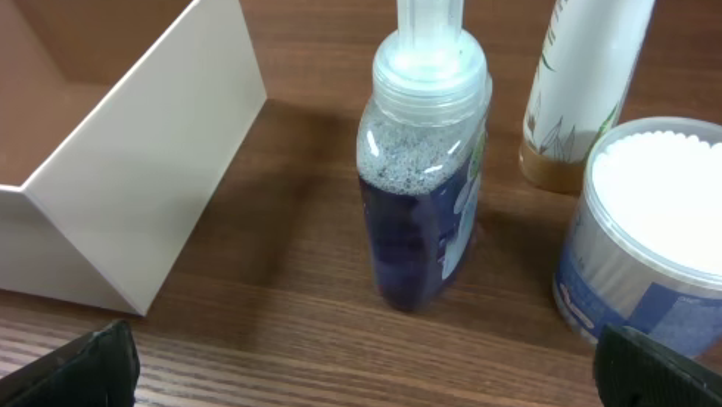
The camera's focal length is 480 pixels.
Numbering the items starting from the image's right edge, which gets number 1, the tube or the pump bottle at (426, 164)?
A) the tube
B) the pump bottle
-> A) the tube
Tapping the tube on its left side as the camera sees it: will that move the tube away from the pump bottle at (426, 164)?
A) yes
B) no
-> A) yes
Suppose the gripper picks items starting from the bottom of the frame and working up. Which of the tube or the round white-lidded jar does it pick first?
A) the tube
B) the round white-lidded jar
-> B) the round white-lidded jar
